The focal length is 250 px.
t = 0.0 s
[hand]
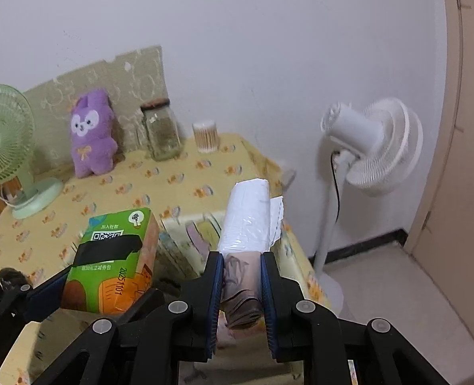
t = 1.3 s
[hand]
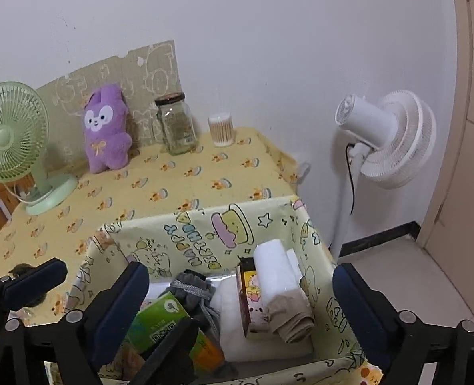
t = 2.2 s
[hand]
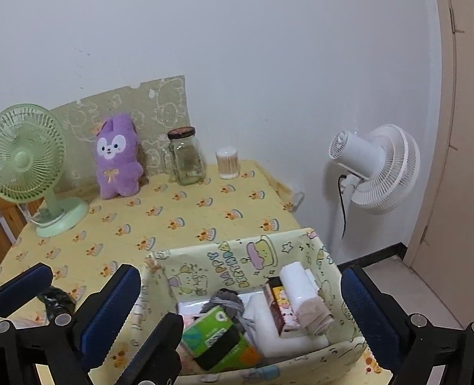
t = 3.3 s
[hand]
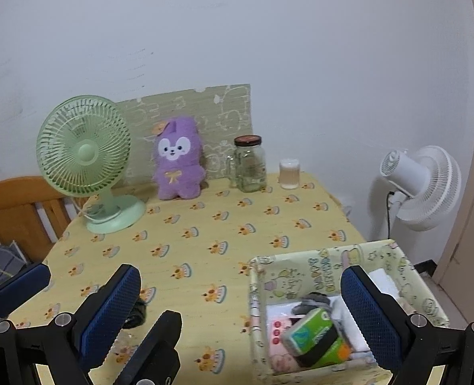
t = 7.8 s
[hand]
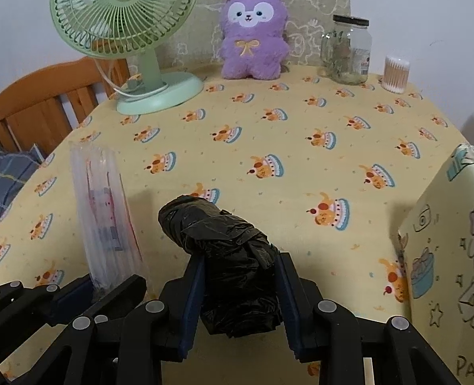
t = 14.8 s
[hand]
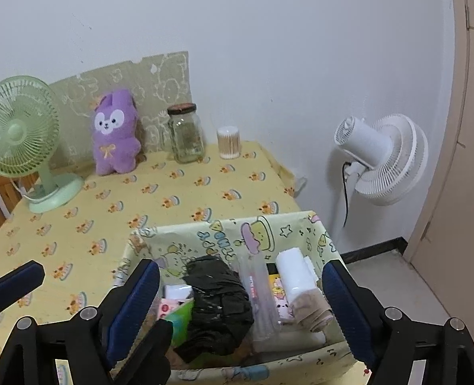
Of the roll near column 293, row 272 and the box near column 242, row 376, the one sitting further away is the roll.
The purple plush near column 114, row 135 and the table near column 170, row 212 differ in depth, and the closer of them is the table.
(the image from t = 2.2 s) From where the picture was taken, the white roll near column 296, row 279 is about 242mm away.
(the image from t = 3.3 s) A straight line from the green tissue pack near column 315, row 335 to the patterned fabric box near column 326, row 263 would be 95mm long.
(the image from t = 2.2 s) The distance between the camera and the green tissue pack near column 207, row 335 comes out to 201mm.
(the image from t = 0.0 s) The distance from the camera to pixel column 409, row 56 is 624mm.
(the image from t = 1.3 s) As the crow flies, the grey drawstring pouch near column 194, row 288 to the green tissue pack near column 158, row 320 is 52mm.
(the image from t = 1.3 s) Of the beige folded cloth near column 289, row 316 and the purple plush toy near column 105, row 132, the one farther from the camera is the purple plush toy.
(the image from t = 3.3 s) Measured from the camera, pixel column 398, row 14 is 537mm away.
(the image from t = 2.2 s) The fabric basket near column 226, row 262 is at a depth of 271mm.
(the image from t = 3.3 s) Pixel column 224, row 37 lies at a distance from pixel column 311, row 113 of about 337mm.
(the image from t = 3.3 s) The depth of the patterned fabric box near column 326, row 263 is 281mm.
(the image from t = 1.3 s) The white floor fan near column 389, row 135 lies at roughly 536mm from the camera.
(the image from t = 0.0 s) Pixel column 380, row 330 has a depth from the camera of 61mm.
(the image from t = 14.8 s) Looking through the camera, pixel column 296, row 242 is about 262mm away.
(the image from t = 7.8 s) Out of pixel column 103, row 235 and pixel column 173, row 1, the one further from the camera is pixel column 173, row 1.
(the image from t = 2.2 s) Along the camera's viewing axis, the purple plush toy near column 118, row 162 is 580mm out.
